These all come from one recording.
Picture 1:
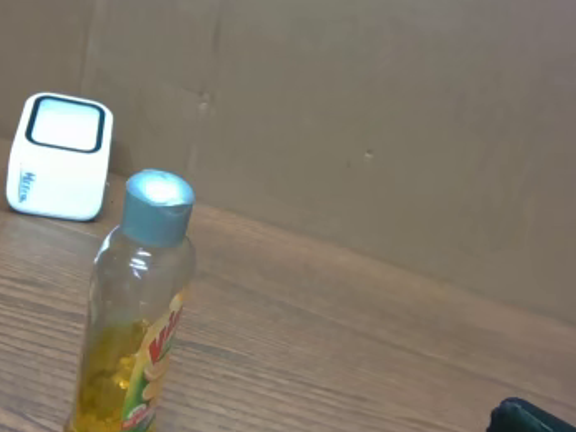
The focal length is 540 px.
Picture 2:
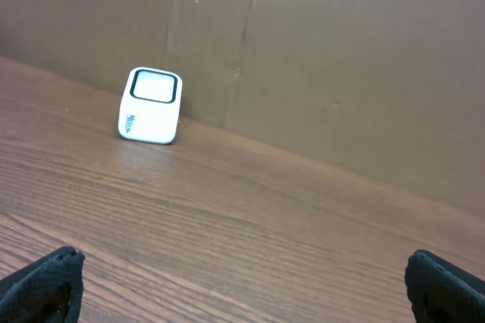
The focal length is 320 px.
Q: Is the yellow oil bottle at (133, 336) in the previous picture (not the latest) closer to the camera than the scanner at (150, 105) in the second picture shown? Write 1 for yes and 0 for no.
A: 1
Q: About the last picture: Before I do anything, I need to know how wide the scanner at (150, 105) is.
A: 89 mm
